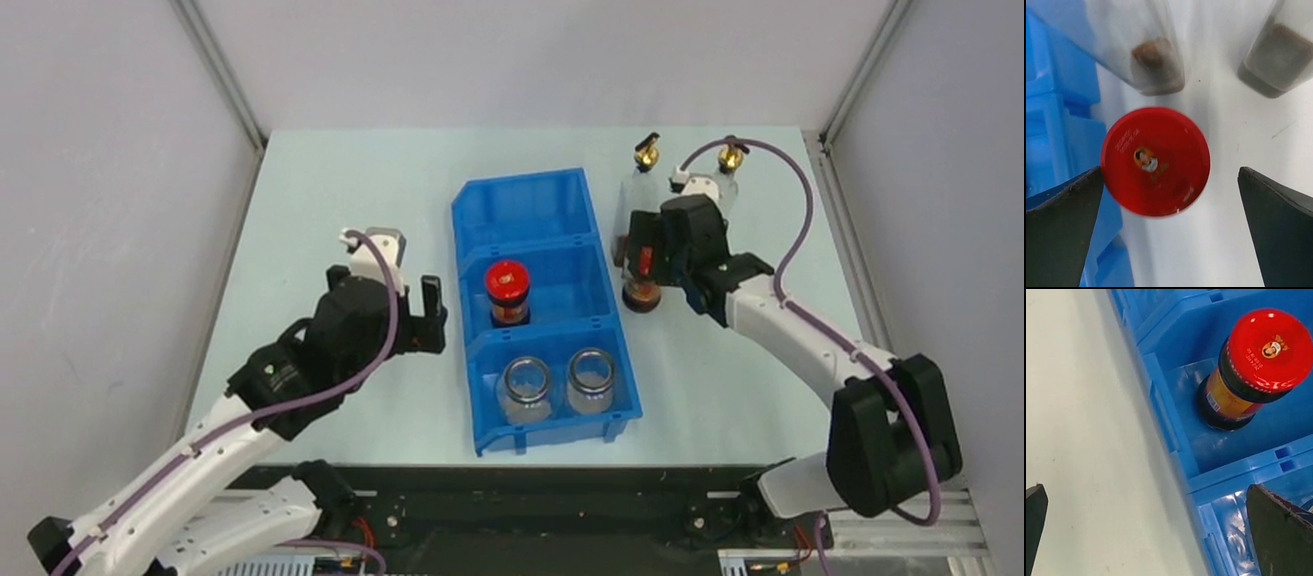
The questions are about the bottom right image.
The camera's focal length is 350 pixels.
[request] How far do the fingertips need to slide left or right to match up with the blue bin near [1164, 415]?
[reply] Probably 1.7 centimeters to the right.
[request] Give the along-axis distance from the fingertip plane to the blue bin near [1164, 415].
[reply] Still 15.7 centimeters.
